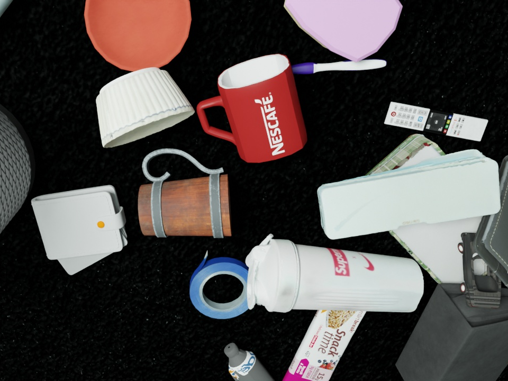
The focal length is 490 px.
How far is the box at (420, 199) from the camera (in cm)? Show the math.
Edges: (319, 208), (498, 179)
Physical span across the view ≈ 21.5 cm
Span in the image = √((498 - 319)² + (208 - 179)²) = 181 px
Depth = focal length × physical span / span in the image = 490 × 21.5 / 181 = 58.2 cm
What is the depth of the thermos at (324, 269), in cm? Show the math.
Edges: (248, 272), (422, 272)
Physical span across the view ≈ 23.1 cm
Span in the image = 422 - 248 = 174 px
Depth = focal length × physical span / span in the image = 490 × 23.1 / 174 = 65.1 cm
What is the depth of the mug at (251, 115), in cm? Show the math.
Edges: (238, 63), (262, 162)
Physical span across the view ≈ 12.0 cm
Span in the image = √((262 - 238)² + (162 - 63)²) = 102 px
Depth = focal length × physical span / span in the image = 490 × 12.0 / 102 = 57.6 cm
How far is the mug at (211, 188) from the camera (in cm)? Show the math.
Edges: (165, 148), (165, 237)
Physical span across the view ≈ 11.4 cm
Span in the image = 237 - 148 = 89 px
Depth = focal length × physical span / span in the image = 490 × 11.4 / 89 = 62.8 cm
